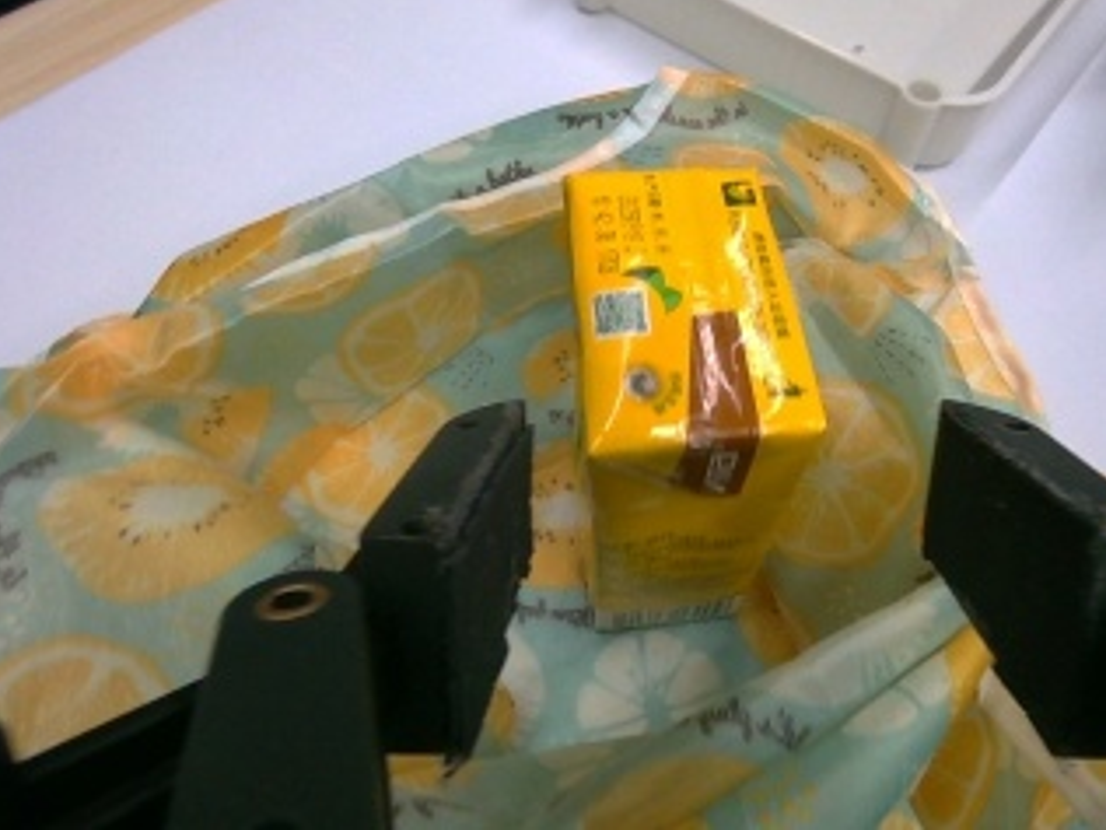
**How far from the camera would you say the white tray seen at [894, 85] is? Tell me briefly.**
Around 28.0 cm.

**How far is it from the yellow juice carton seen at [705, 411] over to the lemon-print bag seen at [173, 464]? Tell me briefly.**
Somewhere around 13.3 cm.

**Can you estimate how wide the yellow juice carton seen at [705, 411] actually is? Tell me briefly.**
I'd say 3.9 cm.

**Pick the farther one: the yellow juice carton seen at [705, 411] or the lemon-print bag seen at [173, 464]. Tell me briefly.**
The lemon-print bag, it's more distant.

